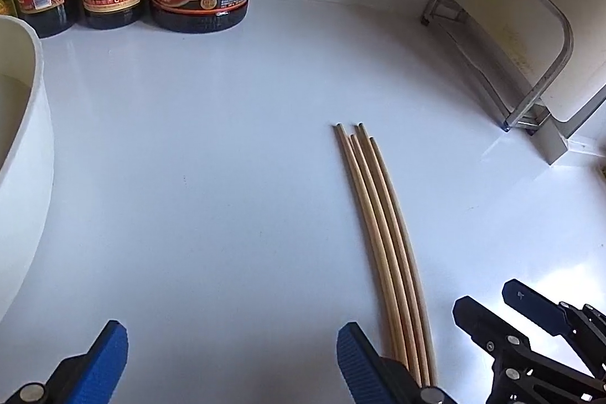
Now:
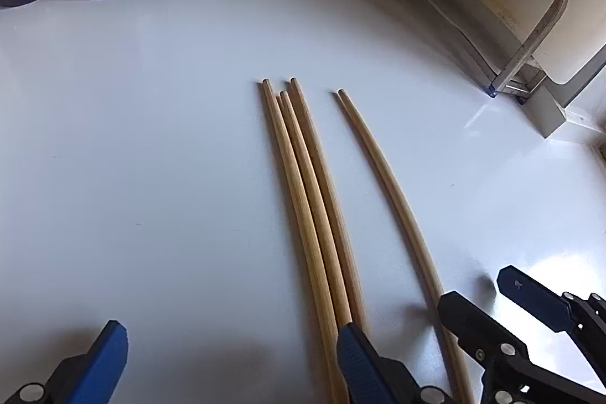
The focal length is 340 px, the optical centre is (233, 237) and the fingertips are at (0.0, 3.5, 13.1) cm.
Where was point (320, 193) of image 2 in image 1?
[385, 220]
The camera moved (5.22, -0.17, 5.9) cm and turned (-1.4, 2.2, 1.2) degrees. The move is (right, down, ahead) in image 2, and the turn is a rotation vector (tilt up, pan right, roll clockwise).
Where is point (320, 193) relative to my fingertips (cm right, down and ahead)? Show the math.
Match in image 1: (385, 220)
Lens distortion: too large to triangulate
Depth by eye ~ 15.9 cm
Right of the camera = (x - centre x) * depth / focal length = (320 - 233) * 15.9 / 340 = 4.1 cm
Down from the camera = (y - centre y) * depth / focal length = (193 - 237) * 15.9 / 340 = -2.1 cm
From the fingertips = (right, down, depth) - fingertips = (4.1, -2.1, 15.9) - (0.0, 3.5, 13.1) = (4.1, -5.6, 2.8) cm
Between the fingers? no
